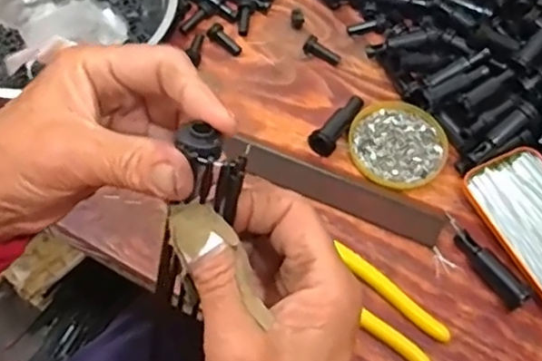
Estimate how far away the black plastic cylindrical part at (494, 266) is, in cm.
46.9
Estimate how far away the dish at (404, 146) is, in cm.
54.4
